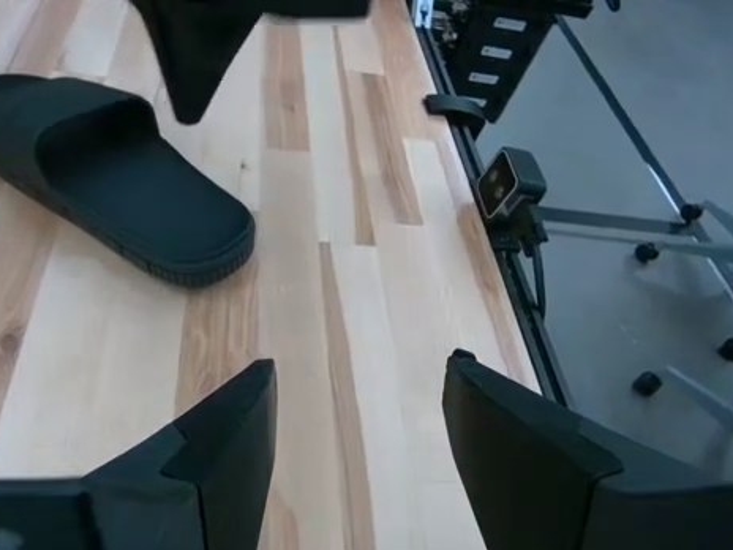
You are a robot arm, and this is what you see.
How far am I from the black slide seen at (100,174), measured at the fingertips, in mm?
288

